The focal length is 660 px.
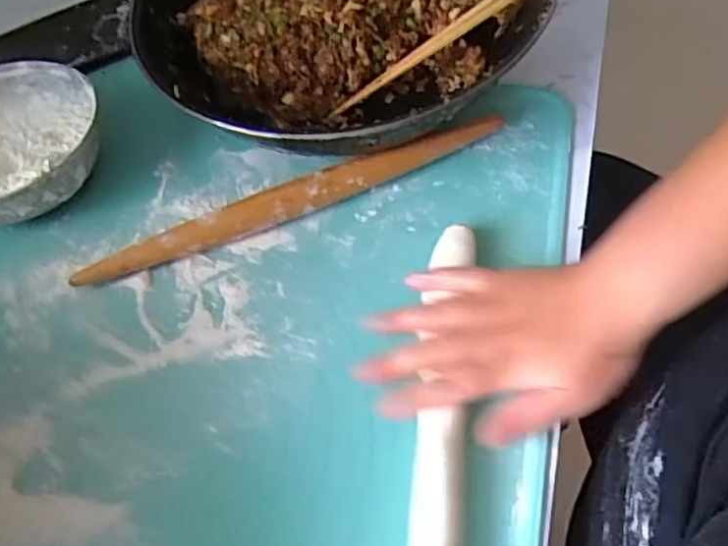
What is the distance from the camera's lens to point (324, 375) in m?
0.405

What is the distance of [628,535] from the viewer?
32.4 centimetres

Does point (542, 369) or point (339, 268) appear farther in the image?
point (339, 268)

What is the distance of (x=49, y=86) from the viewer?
0.516m

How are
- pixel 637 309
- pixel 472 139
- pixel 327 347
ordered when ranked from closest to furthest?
1. pixel 637 309
2. pixel 327 347
3. pixel 472 139

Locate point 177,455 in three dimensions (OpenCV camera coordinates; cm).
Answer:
(-10.8, 10.6, 38.3)

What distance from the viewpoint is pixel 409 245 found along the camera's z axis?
457 millimetres

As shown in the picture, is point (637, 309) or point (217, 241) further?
point (217, 241)

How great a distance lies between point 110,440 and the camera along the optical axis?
388 millimetres

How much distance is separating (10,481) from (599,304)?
0.345 m

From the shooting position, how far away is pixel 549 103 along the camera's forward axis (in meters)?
0.526

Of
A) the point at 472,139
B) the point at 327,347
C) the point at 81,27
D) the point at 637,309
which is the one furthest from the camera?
the point at 81,27

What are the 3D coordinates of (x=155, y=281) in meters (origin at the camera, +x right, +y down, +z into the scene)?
(-0.144, 0.006, 0.450)

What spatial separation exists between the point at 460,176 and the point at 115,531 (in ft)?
1.066

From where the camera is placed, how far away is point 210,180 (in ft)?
1.639

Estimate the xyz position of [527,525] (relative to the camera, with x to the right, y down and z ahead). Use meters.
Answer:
(0.086, 0.133, 0.356)

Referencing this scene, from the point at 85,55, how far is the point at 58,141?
14.9cm

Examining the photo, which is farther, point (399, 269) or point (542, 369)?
point (399, 269)

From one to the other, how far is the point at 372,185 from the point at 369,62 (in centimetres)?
11.3

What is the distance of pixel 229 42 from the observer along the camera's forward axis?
0.499 m

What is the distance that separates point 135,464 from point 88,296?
0.422 feet

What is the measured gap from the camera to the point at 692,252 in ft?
1.111

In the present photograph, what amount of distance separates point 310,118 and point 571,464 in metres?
0.324
